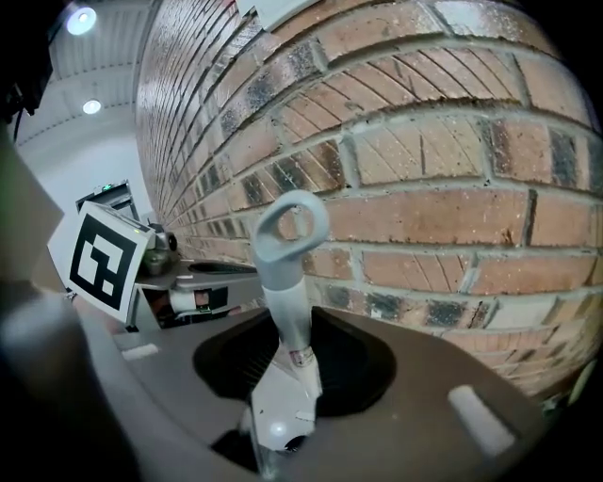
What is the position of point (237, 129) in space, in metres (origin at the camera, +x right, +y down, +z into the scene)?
(-0.096, -0.166, 0.173)

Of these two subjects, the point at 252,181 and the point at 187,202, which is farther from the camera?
the point at 187,202

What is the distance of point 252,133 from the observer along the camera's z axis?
16.3 centimetres

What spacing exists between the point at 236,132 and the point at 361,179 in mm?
195

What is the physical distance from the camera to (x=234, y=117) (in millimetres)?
166

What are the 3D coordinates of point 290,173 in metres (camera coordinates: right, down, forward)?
(-0.013, -0.078, 0.160)

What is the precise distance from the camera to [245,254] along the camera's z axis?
317 millimetres

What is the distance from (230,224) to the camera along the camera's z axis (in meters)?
0.299

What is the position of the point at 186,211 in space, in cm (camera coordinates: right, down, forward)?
(-48.0, -11.5, 49.2)

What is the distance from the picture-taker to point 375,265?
0.151 metres

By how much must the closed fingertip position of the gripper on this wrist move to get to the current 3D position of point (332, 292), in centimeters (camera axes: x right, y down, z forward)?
(5.4, 2.9, 10.2)

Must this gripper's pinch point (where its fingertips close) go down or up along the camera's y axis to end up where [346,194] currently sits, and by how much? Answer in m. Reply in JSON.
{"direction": "up", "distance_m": 0.098}

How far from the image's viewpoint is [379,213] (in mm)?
126

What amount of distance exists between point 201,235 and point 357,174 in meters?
0.562

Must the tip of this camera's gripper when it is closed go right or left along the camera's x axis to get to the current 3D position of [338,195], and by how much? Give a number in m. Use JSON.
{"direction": "right", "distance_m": 0.046}

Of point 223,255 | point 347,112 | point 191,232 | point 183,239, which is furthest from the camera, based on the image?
point 183,239

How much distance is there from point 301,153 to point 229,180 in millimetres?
160

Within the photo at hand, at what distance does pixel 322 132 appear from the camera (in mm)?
120

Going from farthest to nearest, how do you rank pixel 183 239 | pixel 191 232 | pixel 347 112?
pixel 183 239, pixel 191 232, pixel 347 112

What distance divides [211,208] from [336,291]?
0.346 m

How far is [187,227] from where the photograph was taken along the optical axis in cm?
56.8

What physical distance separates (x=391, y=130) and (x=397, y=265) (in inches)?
5.12

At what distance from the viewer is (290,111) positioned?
0.125m

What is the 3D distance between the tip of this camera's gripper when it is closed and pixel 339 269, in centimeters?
9.6

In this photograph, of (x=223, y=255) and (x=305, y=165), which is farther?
(x=223, y=255)

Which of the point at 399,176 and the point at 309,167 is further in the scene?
the point at 309,167

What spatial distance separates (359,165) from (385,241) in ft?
0.261
